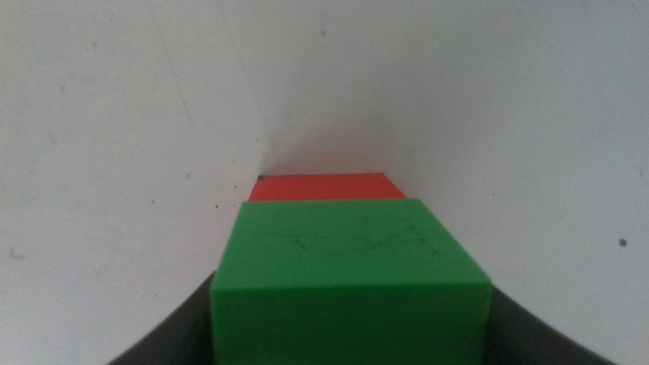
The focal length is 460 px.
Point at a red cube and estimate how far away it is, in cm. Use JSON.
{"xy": [327, 188], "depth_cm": 16.8}
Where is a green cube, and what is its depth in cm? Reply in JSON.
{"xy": [350, 273], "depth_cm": 9.1}
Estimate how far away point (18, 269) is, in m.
0.177
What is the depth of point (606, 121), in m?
0.184
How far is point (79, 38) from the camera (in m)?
0.163
